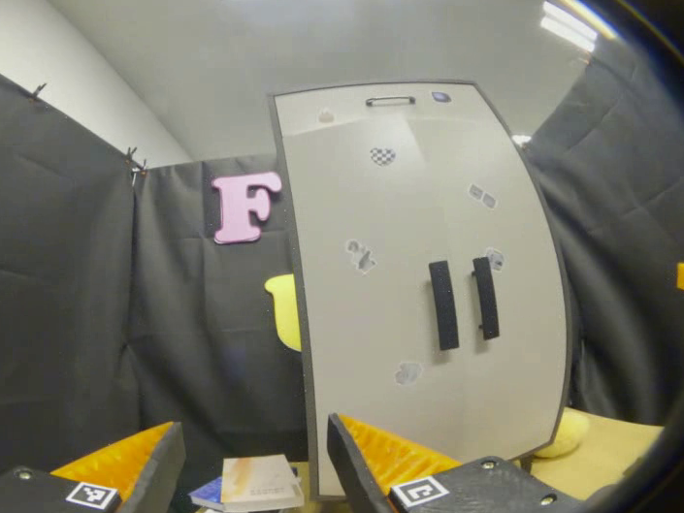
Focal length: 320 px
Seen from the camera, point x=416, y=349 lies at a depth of 49.3 cm.
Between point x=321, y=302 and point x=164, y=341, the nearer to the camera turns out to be point x=321, y=302.
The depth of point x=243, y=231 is 107.7 cm.
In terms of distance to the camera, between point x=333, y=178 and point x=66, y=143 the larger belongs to point x=66, y=143.
